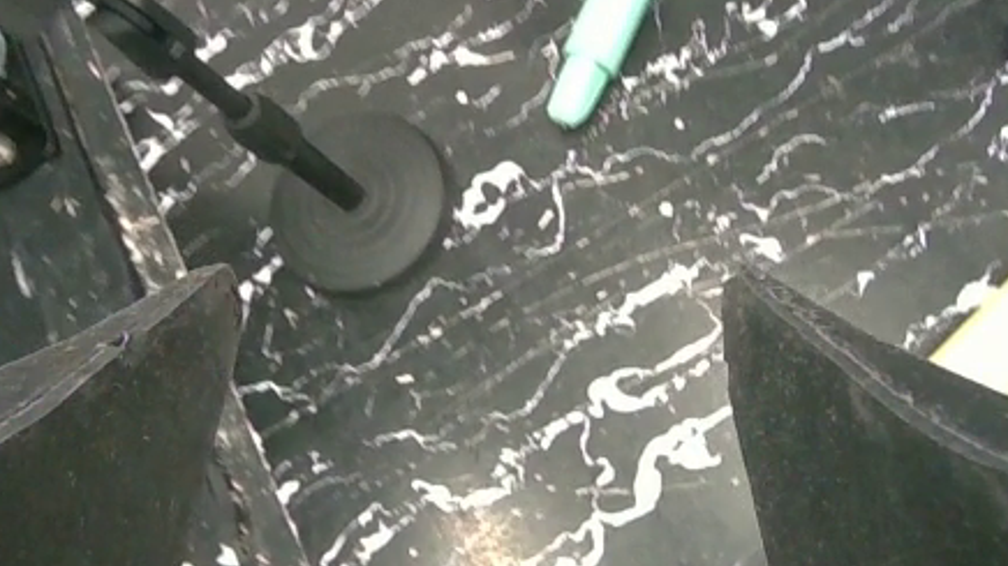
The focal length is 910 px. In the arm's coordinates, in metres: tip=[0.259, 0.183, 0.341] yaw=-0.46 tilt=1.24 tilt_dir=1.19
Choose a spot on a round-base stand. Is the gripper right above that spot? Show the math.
Round-base stand: at (361, 250)
Going straight down, the gripper lands at: (639, 443)
Error right in the picture ≈ -0.145 m
Error up in the picture ≈ 0.105 m
Picture right, in the arm's axes = (cos(yaw), sin(yaw)) = (cos(-0.46), sin(-0.46)) = (0.896, -0.444)
Picture up, in the arm's axes = (-sin(yaw), cos(yaw)) = (0.444, 0.896)
Move = error right × picture right + error up × picture up = -0.145 × (0.896, -0.444) + 0.105 × (0.444, 0.896) = (-0.083, 0.158) m
New position = tip + move = (0.259, 0.183) + (-0.083, 0.158) = (0.176, 0.341) m
Length of the move = √((-0.083)² + 0.158²) = 0.178 m
Lined up (within 0.02 m)? 0.178 ≥ 0.02, so no
